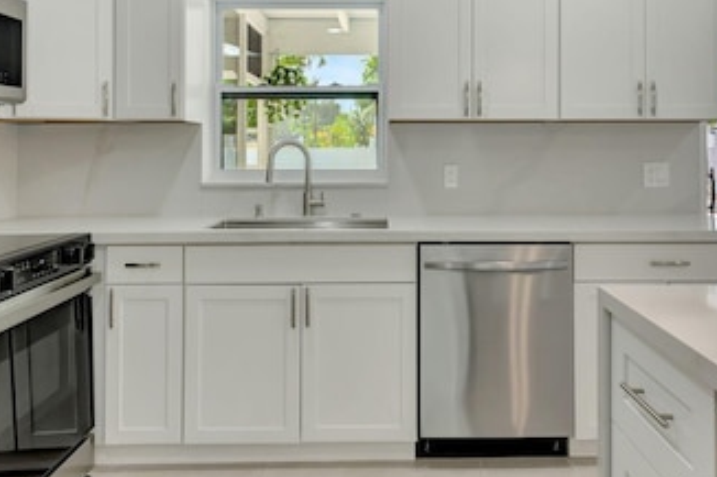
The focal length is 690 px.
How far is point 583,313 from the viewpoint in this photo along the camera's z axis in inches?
110

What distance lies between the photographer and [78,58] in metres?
2.93

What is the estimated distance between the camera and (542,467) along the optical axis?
2.84 m

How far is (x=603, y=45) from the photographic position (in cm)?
297

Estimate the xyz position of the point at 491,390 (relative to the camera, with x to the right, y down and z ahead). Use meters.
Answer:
(0.54, 0.59, 2.82)

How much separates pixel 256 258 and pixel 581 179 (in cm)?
166

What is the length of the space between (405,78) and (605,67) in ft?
2.98

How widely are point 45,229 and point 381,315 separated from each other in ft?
4.56

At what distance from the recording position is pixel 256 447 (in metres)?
2.91

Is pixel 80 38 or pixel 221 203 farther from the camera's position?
pixel 221 203

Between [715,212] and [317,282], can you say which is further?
[715,212]

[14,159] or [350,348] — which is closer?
[350,348]

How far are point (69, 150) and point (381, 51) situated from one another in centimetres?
161

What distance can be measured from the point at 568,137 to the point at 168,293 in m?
1.99

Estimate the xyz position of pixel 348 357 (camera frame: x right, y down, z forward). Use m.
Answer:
(-0.03, 0.46, 2.82)

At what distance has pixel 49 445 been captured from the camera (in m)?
2.47

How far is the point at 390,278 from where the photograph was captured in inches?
110

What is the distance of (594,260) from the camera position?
9.03 ft

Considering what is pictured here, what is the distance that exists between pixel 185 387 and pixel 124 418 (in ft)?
0.89

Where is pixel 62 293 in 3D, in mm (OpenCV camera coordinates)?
(-1024, 178, 2494)

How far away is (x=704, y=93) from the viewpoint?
2.98 m
